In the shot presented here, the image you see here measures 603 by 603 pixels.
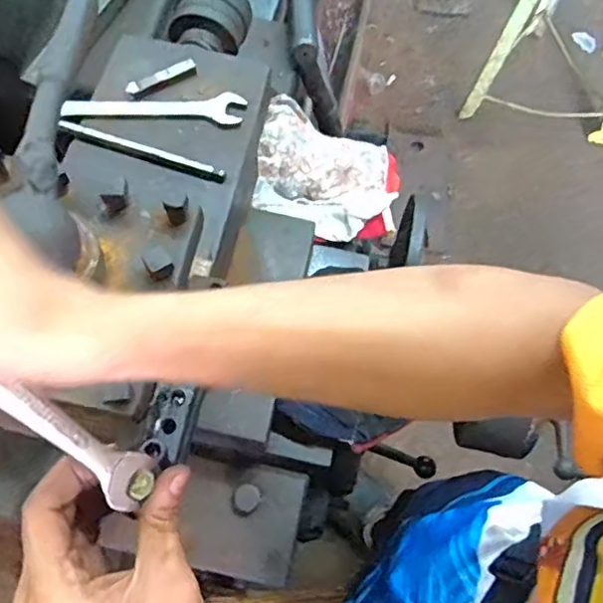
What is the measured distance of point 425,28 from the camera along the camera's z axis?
1931 mm

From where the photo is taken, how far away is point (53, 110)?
0.350 meters

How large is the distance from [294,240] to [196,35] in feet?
0.650

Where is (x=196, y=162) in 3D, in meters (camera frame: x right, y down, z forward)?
(-0.082, -0.108, 0.499)

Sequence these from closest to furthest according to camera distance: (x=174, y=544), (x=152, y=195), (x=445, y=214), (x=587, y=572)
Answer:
(x=174, y=544)
(x=587, y=572)
(x=152, y=195)
(x=445, y=214)

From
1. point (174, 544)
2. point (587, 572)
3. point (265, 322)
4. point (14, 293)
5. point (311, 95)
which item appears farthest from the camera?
point (311, 95)

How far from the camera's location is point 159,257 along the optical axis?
0.367 m

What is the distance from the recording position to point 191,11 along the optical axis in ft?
1.851

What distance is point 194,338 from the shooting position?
0.826ft

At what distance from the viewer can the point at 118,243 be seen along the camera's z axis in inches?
15.11

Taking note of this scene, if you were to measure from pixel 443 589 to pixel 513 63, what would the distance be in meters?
1.847

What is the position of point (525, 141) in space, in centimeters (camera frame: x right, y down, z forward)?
(64.0, -45.6, 182.8)

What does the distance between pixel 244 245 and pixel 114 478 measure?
29.8 cm

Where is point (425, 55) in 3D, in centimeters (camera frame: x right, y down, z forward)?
(36.8, -73.2, 190.6)

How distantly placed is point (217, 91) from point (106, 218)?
0.196 m

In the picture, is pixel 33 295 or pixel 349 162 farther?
pixel 349 162

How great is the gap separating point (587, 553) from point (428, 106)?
1648mm

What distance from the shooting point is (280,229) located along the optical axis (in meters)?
0.585

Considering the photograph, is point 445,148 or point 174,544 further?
point 445,148

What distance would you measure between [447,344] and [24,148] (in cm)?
23.6

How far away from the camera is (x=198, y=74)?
54.0cm

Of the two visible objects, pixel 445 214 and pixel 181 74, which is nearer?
pixel 181 74

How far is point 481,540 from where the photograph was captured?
475 mm
